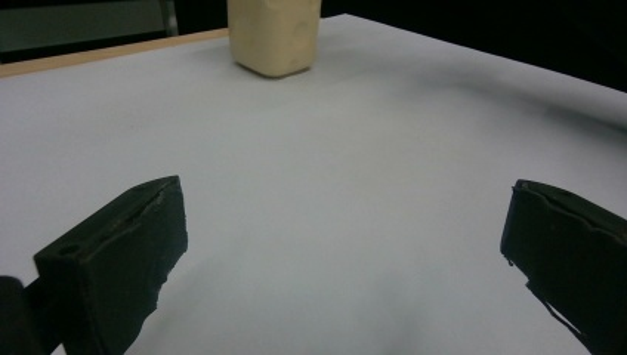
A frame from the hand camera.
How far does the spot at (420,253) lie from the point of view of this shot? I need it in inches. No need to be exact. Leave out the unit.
7
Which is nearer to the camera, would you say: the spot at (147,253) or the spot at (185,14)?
spot at (147,253)
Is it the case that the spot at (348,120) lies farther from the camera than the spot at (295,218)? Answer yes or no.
yes
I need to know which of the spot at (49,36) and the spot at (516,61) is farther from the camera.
spot at (49,36)
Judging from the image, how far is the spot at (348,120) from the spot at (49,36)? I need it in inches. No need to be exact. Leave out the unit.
64
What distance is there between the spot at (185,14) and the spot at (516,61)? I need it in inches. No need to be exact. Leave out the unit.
67
